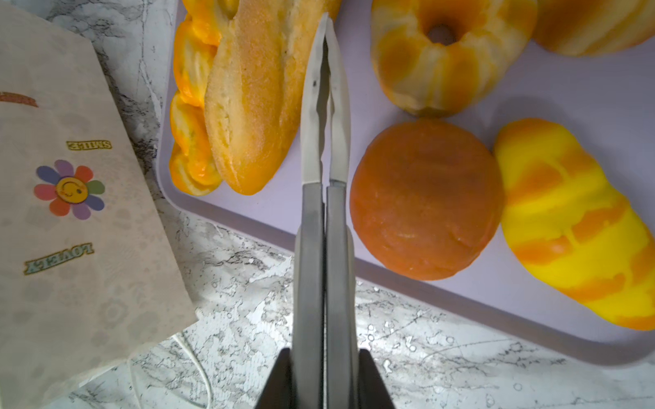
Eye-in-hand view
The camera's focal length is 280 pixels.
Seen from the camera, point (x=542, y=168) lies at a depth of 149 millimeters.
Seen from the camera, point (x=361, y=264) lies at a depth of 217 millimeters.
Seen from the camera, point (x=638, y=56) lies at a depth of 158 millimeters.
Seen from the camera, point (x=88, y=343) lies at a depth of 169 millimeters.
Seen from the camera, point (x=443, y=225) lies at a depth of 152 millimeters.
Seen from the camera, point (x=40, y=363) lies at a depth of 148 millimeters.
